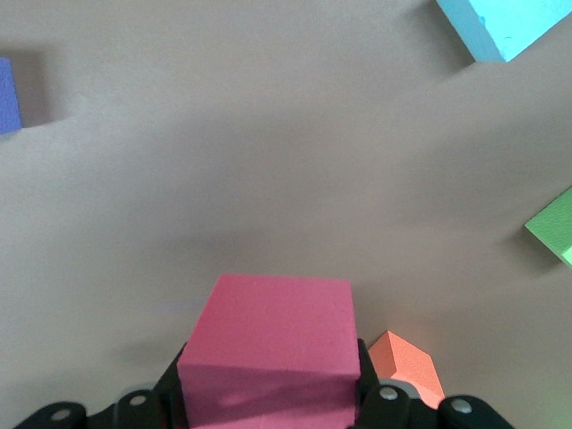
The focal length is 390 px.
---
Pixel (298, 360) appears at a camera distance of 11.8 cm.
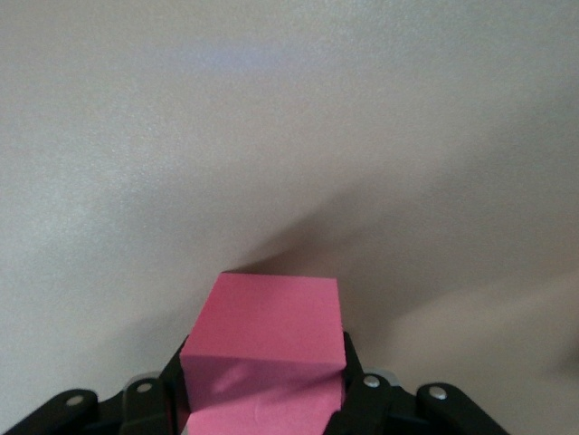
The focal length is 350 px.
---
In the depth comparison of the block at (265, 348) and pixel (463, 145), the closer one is the block at (265, 348).
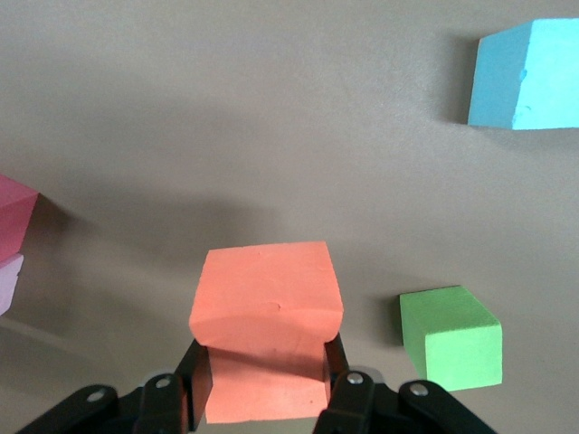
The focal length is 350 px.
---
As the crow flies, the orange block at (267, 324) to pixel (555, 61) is 22.1 cm.
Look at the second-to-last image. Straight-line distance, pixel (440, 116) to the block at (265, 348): 11.5 cm.
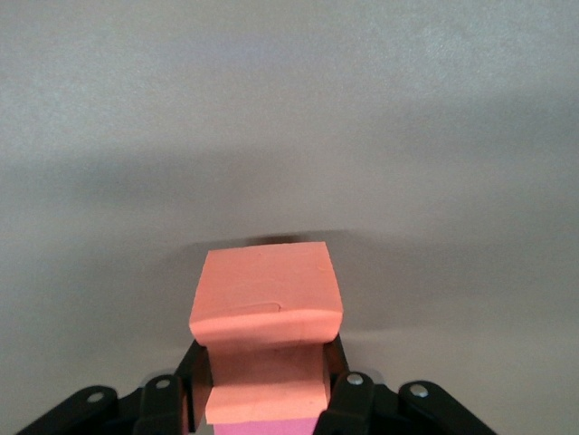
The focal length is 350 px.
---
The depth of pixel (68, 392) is 25.7 cm.
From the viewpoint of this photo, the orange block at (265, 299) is 14.5 cm away.
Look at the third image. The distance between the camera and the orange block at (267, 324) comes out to 13.7 cm.
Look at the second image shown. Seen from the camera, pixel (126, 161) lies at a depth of 15.9 cm.
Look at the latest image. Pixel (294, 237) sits 21.6 cm from the camera.
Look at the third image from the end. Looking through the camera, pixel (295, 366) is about 11.4 cm away.
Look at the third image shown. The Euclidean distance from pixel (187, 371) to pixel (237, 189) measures 17.7 cm.
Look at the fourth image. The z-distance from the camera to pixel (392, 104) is 19.2 cm.
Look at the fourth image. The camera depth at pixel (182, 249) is 22.0 cm.
